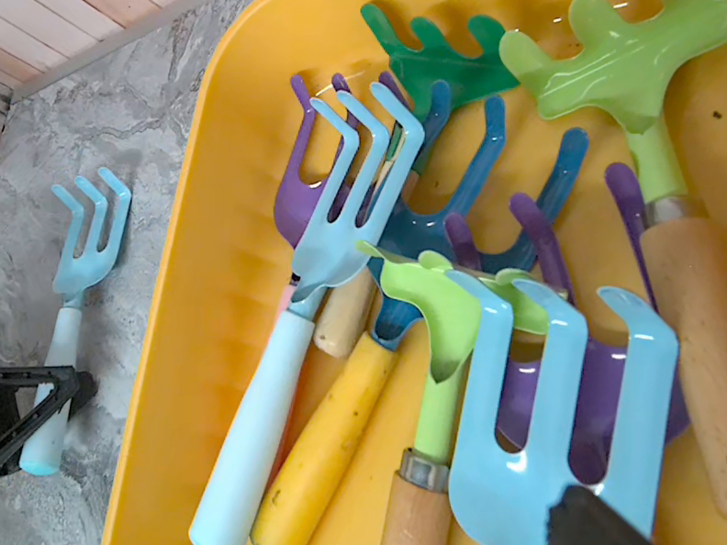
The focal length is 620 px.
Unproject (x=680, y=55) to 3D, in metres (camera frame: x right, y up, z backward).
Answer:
(0.112, 0.075, -0.237)

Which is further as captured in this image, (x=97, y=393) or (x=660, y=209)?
(x=97, y=393)

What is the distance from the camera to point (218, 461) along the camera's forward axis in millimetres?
281

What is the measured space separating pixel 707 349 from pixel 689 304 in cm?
1.3

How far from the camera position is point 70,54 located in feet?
2.047

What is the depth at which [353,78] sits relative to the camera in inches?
12.91

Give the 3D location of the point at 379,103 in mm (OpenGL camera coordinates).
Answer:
(6, 81, -309)

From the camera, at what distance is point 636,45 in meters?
0.240

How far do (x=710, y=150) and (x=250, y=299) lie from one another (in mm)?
208

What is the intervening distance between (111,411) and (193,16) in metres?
0.305

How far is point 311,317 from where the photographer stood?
0.288 m

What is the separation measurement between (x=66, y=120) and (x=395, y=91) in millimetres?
455

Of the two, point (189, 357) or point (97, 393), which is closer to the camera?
point (189, 357)

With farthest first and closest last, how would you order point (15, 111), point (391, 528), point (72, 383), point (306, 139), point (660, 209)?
point (15, 111)
point (72, 383)
point (306, 139)
point (391, 528)
point (660, 209)

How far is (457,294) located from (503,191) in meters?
0.059

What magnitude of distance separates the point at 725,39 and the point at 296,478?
227 mm

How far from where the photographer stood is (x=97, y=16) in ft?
1.824

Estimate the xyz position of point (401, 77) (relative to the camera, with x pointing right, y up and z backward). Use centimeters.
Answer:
(1.6, 9.0, -30.0)

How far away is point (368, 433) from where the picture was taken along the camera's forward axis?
28.5 cm

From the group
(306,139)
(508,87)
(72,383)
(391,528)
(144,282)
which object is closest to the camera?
(391,528)

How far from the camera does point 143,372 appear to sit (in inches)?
11.41

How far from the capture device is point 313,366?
0.304 meters

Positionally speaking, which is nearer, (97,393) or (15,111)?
(97,393)
